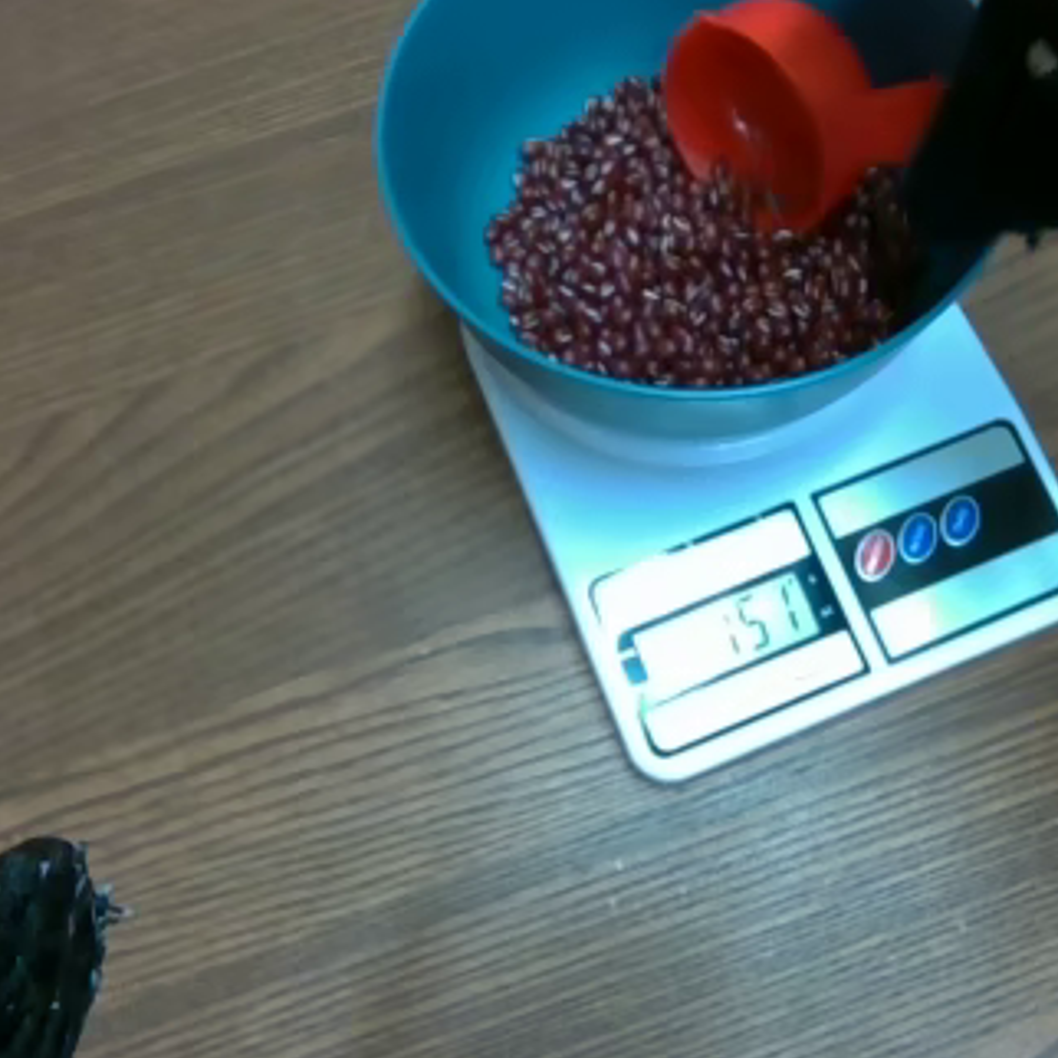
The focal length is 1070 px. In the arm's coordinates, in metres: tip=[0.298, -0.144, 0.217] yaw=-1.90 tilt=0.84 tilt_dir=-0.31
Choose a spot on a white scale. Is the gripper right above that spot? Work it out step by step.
White scale: pixel (829, 602)
Spot straight below the gripper: (629, 938)
Offset right in the picture ≈ 0.059 m
Offset up in the picture ≈ 0.094 m
Picture right, in the arm's axes = (cos(yaw), sin(yaw)) = (cos(-1.90), sin(-1.90)) = (-0.323, -0.946)
Picture up, in the arm's axes = (-sin(yaw), cos(yaw)) = (0.946, -0.323)
Move = offset right * picture right + offset up * picture up = 0.059 * (-0.323, -0.946) + 0.094 * (0.946, -0.323) = (0.070, -0.086) m
New position = tip + move = (0.298, -0.144) + (0.070, -0.086) = (0.368, -0.230) m
Distance to move = sqrt(0.070^2 + (-0.086)^2) = 0.111 m
Lined up (within 0.02 m)? 0.111 >= 0.02, so no
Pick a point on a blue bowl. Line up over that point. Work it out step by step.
Blue bowl: pixel (435, 129)
Spot straight below the gripper: (629, 938)
Offset right in the picture ≈ -0.054 m
Offset up in the picture ≈ 0.212 m
Picture right, in the arm's axes = (cos(yaw), sin(yaw)) = (cos(-1.90), sin(-1.90)) = (-0.323, -0.946)
Picture up, in the arm's axes = (-sin(yaw), cos(yaw)) = (0.946, -0.323)
Move = offset right * picture right + offset up * picture up = -0.054 * (-0.323, -0.946) + 0.212 * (0.946, -0.323) = (0.218, -0.017) m
New position = tip + move = (0.298, -0.144) + (0.218, -0.017) = (0.516, -0.161) m
Distance to move = sqrt(0.218^2 + (-0.017)^2) = 0.219 m
Lined up before the move (within 0.02 m)? 0.219 >= 0.02, so no
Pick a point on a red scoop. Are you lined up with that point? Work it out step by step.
Red scoop: pixel (763, 110)
Spot straight below the gripper: (629, 938)
Offset right in the picture ≈ 0.036 m
Offset up in the picture ≈ 0.209 m
Picture right, in the arm's axes = (cos(yaw), sin(yaw)) = (cos(-1.90), sin(-1.90)) = (-0.323, -0.946)
Picture up, in the arm's axes = (-sin(yaw), cos(yaw)) = (0.946, -0.323)
Move = offset right * picture right + offset up * picture up = 0.036 * (-0.323, -0.946) + 0.209 * (0.946, -0.323) = (0.186, -0.102) m
New position = tip + move = (0.298, -0.144) + (0.186, -0.102) = (0.484, -0.246) m
Distance to move = sqrt(0.186^2 + (-0.102)^2) = 0.212 m
Lined up (within 0.02 m)? 0.212 >= 0.02, so no
